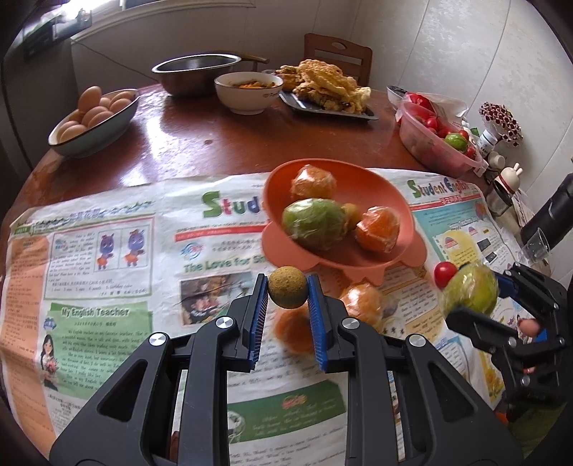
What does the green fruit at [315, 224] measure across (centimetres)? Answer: About 4.9 centimetres, judging by the image.
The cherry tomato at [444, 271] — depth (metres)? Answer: I'd say 0.182 metres.
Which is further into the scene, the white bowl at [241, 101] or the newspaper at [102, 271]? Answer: The white bowl is farther.
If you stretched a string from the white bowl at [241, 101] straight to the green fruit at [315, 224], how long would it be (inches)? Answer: Somewhere around 9.8 inches.
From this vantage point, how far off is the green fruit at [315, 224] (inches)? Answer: Somewhere near 6.3 inches.
